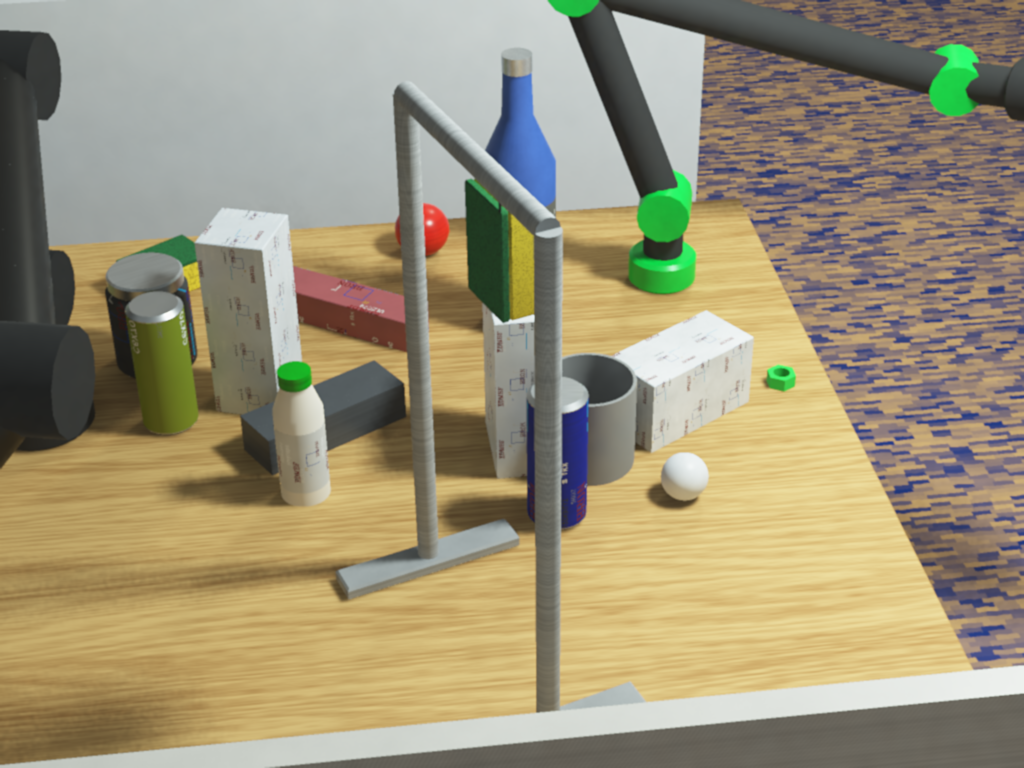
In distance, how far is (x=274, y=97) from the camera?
7.092ft

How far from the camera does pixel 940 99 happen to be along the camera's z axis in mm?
1797

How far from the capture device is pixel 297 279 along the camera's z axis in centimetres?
180.6

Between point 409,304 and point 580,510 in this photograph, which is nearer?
point 409,304

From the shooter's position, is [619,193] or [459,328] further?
[619,193]

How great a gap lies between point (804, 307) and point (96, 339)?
5.211 ft

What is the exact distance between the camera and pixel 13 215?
4.180 feet

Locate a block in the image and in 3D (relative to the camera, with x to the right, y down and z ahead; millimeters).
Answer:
(345, 410), at (-156, 25, 1604)

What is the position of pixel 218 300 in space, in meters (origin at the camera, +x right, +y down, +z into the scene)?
(-0.274, -0.078, 1.593)

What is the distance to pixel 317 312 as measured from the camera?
1.784 meters

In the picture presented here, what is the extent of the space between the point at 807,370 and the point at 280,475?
1.789ft

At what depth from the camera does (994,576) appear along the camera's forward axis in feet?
7.993

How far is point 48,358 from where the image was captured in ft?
3.694

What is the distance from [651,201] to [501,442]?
0.372 metres

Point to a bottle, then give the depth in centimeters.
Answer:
[300,437], 150.0 centimeters

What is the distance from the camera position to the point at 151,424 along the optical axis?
163.0 cm

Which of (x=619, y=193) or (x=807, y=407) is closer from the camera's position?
(x=807, y=407)

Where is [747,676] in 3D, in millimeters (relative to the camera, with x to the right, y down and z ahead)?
(187, 233, 1357)

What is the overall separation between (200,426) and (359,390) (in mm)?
161
